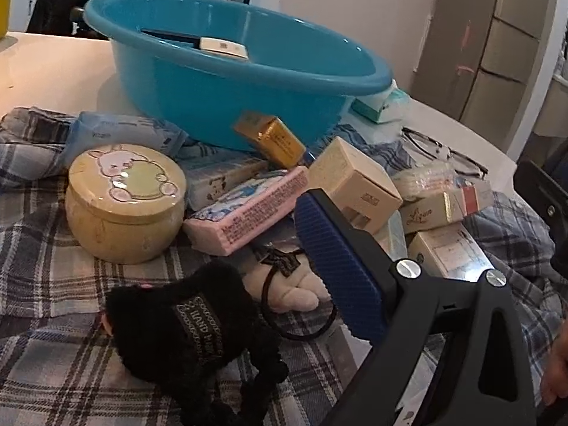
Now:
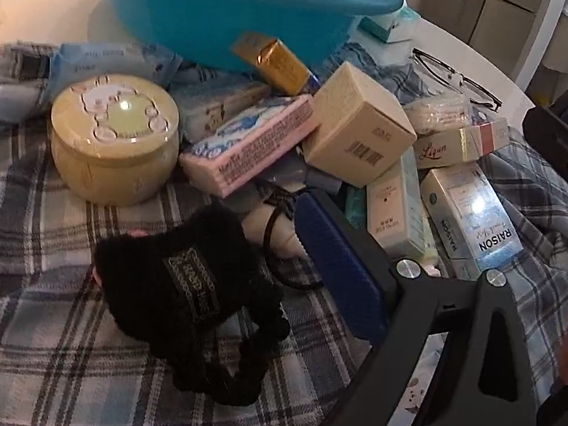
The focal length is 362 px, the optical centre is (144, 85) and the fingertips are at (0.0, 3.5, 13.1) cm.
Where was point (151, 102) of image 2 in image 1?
[162, 169]
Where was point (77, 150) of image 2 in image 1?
[93, 207]
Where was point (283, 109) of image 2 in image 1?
[281, 179]
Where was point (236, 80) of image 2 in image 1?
[236, 155]
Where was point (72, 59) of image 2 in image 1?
[90, 126]
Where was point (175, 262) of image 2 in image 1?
[183, 309]
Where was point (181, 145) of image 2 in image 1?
[186, 212]
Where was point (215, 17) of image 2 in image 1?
[219, 98]
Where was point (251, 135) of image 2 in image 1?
[252, 201]
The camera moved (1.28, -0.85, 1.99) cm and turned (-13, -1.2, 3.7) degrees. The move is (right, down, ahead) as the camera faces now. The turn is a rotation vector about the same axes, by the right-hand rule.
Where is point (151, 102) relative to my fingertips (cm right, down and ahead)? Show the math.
Same point in image 1: (162, 169)
Lens distortion: small
With the camera's turn undone = (162, 169) rotated by (13, 1.2, -3.7) degrees = (172, 84)
Shift in x = 172 - 151 = 21 px
Pixels from centre = 172 - 144 = 28 px
Depth = (focal length * move right - pixels from centre * move ahead) / shift = (362 * 1.28 - 28 * 1.99) / 21 = (463.36 - 55.72) / 21 = 407.64 / 21 = 19.4 cm
Right of the camera = (x - centre x) * depth / focal length = (151 - 144) * 19.4 / 362 = 0.4 cm
Down from the camera = (y - centre y) * depth / focal length = (102 - 85) * 19.4 / 362 = 0.9 cm
Offset = (right, down, depth) - fingertips = (0.4, 0.9, 19.4) - (0.0, 3.5, 13.1) = (0.4, -2.6, 6.3) cm
Would the fingertips close on that exact spot? no
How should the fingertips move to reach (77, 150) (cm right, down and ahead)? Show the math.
Same point in image 1: (93, 207)
Lens distortion: small
With the camera's turn undone = (93, 207) rotated by (13, 1.2, -3.7) degrees = (108, 123)
Shift in x = 108 - 77 = 31 px
Pixels from centre = 108 - 144 = -36 px
Depth = (focal length * move right - pixels from centre * move ahead) / shift = (362 * 1.28 - (-36) * 1.99) / 31 = (463.36 - (-71.64)) / 31 = 535 / 31 = 17.3 cm
Right of the camera = (x - centre x) * depth / focal length = (77 - 144) * 17.3 / 362 = -3.2 cm
Down from the camera = (y - centre y) * depth / focal length = (150 - 85) * 17.3 / 362 = 3.1 cm
Offset = (right, down, depth) - fingertips = (-3.2, 3.1, 17.3) - (0.0, 3.5, 13.1) = (-3.2, -0.4, 4.2) cm
Would the fingertips close on that exact spot? no
